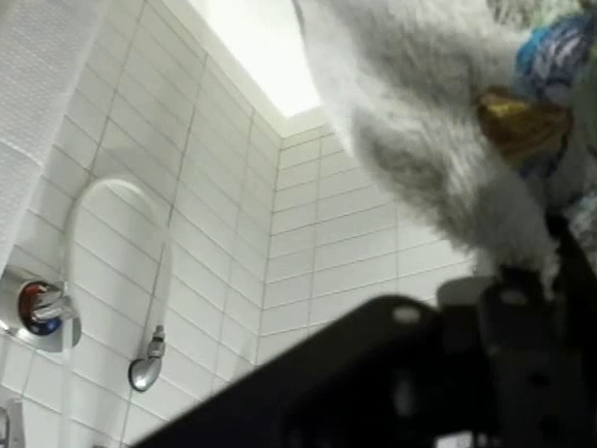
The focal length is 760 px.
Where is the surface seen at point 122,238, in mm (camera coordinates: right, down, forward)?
(-343, 27, 1565)

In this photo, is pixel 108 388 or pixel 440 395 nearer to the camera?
pixel 440 395

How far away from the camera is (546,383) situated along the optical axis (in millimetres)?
95

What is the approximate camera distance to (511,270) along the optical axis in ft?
0.46

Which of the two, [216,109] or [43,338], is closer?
[43,338]

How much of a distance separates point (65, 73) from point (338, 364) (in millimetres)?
1091

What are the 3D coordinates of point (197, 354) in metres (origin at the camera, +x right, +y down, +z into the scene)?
(-0.212, 0.279, 1.686)

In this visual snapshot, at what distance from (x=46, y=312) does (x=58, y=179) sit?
250 mm

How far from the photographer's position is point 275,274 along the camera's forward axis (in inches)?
77.91

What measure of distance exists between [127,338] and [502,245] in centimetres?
144.6

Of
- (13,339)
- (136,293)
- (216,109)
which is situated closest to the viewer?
(13,339)

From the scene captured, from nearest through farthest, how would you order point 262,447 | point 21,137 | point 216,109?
point 262,447, point 21,137, point 216,109

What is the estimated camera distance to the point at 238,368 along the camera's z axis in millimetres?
1800

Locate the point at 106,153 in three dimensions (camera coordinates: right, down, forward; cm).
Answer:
(-37.9, -14.2, 157.1)

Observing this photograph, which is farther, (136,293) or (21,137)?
(136,293)

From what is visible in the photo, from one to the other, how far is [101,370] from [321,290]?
590mm

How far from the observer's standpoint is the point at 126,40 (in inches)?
67.24

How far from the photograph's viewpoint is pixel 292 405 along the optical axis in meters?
0.10

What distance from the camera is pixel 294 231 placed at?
2.02m

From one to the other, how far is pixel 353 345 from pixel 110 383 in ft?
4.70

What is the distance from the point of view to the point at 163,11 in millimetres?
1850

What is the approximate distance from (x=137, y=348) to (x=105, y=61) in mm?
593

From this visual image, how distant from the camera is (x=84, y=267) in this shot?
1.47 m
